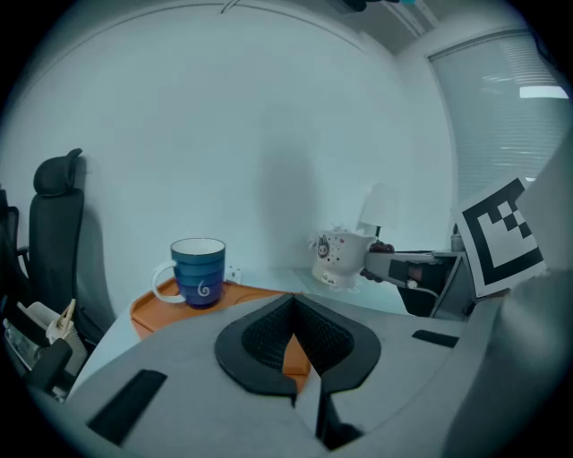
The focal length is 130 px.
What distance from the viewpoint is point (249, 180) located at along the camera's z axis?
15.28 inches

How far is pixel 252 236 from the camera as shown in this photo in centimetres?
42.3

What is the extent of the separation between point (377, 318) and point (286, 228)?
0.400 meters

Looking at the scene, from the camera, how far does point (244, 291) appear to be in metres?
0.223

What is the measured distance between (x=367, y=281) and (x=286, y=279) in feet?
1.019

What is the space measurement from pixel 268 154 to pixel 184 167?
0.255m

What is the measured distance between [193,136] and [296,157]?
33.1 cm

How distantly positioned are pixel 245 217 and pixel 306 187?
0.743 ft

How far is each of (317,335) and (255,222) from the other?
1.239 feet

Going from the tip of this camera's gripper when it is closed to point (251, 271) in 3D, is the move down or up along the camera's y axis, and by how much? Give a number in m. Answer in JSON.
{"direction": "down", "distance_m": 0.089}

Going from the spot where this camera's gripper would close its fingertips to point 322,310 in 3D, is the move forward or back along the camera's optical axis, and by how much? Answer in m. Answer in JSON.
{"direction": "back", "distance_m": 0.034}

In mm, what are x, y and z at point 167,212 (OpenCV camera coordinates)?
(-364, -49, 323)

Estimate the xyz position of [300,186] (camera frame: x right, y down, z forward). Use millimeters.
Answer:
(36, -143, 444)

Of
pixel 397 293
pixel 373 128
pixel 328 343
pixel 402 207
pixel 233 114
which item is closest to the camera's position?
pixel 328 343

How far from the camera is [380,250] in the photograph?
0.157 metres

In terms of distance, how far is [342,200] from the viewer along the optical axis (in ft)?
1.669

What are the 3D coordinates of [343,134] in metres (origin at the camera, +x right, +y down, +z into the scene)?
(0.215, -0.379, 0.458)

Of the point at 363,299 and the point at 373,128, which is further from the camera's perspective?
the point at 373,128

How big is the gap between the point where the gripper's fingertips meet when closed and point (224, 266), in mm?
125

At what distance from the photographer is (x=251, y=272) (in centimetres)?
42.2

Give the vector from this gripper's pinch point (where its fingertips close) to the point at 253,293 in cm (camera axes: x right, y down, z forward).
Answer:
(-7.1, 6.1, 11.0)

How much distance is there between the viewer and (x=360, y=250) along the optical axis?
17.5 centimetres

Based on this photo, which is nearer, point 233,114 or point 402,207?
point 233,114

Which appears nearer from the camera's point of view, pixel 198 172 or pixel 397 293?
pixel 198 172

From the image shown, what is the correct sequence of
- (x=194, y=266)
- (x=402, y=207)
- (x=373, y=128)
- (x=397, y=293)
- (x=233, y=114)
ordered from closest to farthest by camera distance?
(x=194, y=266), (x=233, y=114), (x=397, y=293), (x=373, y=128), (x=402, y=207)

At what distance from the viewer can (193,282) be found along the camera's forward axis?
5.49 inches

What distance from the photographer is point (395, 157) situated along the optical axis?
0.577 meters
